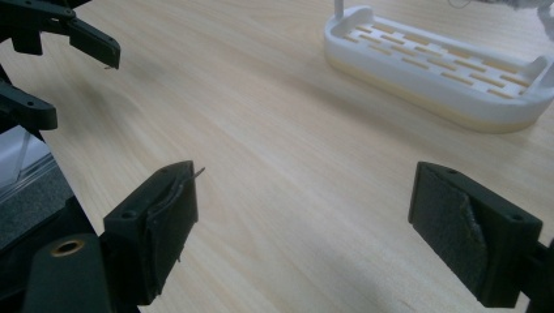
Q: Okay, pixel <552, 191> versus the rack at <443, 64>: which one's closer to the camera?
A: Pixel <552, 191> is closest.
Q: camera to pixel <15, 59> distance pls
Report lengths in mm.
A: Maybe 363 mm.
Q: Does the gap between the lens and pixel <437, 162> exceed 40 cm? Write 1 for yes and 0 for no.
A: 0
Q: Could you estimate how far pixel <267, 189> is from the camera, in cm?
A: Around 18.3 cm.
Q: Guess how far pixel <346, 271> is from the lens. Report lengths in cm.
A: Close to 14.6 cm.
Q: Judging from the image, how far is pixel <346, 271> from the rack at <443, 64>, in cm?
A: My estimate is 16.8 cm.
